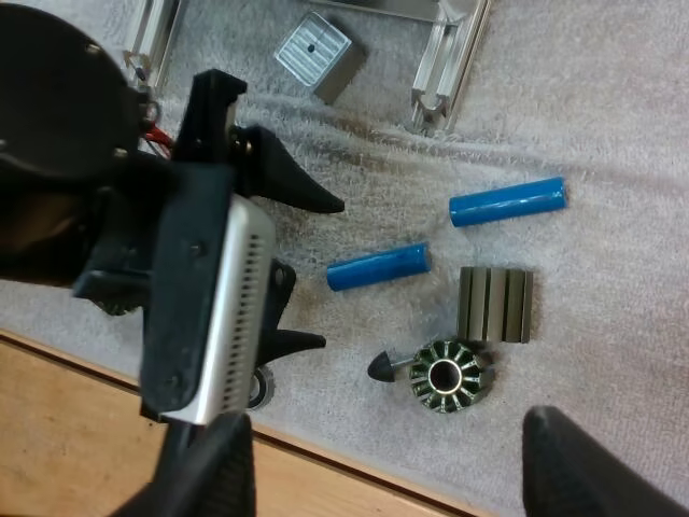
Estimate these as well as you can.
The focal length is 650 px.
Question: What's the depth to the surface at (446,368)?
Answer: 35.8 cm.

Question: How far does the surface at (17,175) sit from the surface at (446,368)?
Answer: 24.0 cm.

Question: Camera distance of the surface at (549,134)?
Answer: 38.1 cm.

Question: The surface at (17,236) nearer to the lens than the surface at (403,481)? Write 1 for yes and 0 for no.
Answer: 1

